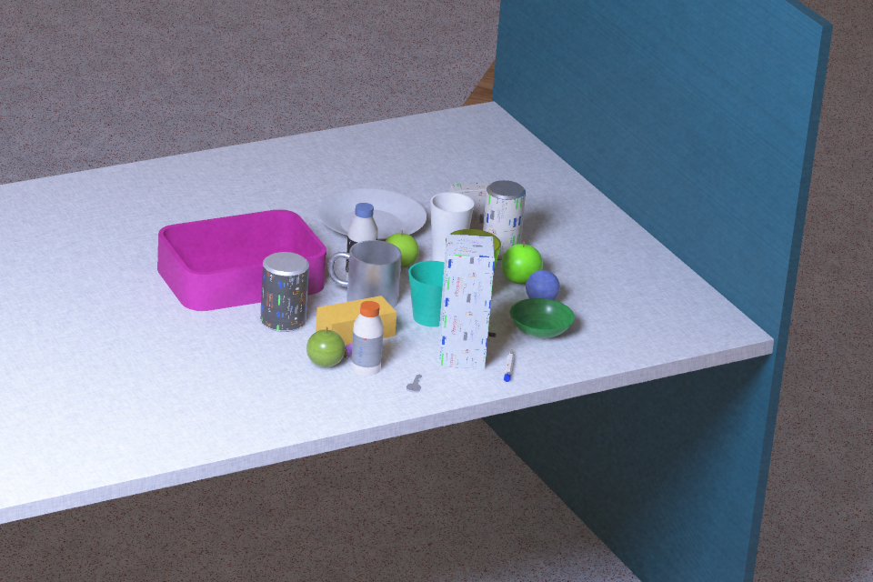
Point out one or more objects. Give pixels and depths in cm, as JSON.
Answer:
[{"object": "cup", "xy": [426, 292], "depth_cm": 491.9}]

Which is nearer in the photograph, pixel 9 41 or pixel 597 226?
pixel 597 226

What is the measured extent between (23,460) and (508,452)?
1.56 meters

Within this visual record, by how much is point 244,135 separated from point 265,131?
5.5 centimetres

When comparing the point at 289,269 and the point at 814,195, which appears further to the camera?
the point at 814,195

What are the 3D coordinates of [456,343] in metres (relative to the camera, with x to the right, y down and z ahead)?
(0.032, 0.082, 4.829)

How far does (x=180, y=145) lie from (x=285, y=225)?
185.1 centimetres

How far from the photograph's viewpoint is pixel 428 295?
4.92 meters

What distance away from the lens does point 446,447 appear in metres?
5.90

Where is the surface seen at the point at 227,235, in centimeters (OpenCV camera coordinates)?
(-34.8, -9.3, 510.8)

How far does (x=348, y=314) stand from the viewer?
4888mm

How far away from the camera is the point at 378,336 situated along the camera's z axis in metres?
4.78

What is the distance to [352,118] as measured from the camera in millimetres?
7128

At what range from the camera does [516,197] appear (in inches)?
201.55

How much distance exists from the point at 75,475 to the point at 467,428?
1.57 metres

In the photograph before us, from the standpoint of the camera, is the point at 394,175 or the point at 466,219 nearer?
the point at 466,219

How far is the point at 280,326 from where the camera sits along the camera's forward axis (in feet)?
16.09

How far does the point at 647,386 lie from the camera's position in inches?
212.70
